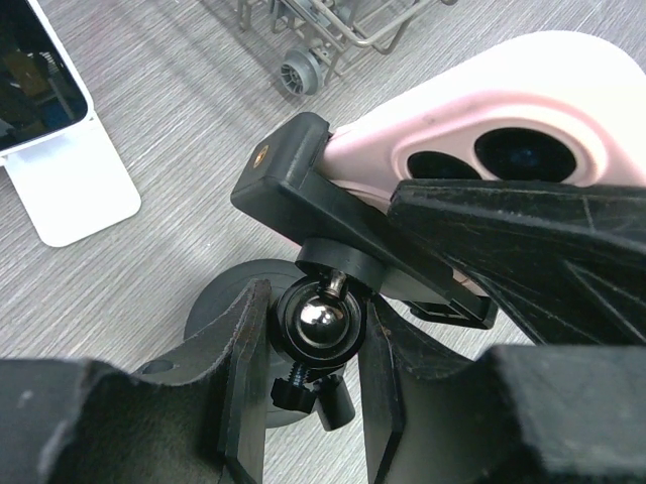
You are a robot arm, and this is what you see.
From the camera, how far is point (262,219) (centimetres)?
11.2
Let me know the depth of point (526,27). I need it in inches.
15.4
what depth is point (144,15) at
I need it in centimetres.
30.6
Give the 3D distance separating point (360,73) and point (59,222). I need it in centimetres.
25.7
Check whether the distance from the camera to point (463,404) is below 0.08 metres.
Yes
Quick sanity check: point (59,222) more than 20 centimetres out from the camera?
Yes
